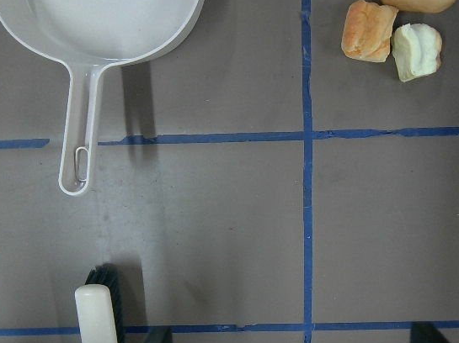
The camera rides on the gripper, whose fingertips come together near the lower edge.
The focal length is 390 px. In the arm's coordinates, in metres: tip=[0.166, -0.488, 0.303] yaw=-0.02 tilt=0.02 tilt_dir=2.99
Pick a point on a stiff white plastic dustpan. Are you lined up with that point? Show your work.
Stiff white plastic dustpan: pixel (92, 32)
Where the gripper would land: (274, 212)
Error right in the image ≈ -0.199 m
Error up in the image ≈ 0.210 m
Image right, in the arm's axes = (cos(yaw), sin(yaw)) = (cos(-0.02), sin(-0.02)) = (1.000, -0.020)
Image up, in the arm's axes = (-sin(yaw), cos(yaw)) = (0.020, 1.000)
Move = error right * image right + error up * image up = -0.199 * (1.000, -0.020) + 0.210 * (0.020, 1.000) = (-0.195, 0.214) m
New position = tip + move = (0.166, -0.488) + (-0.195, 0.214) = (-0.029, -0.274) m
Distance to move = sqrt((-0.195)^2 + 0.214^2) = 0.290 m
Lined up (within 0.02 m)? 0.290 >= 0.02, so no
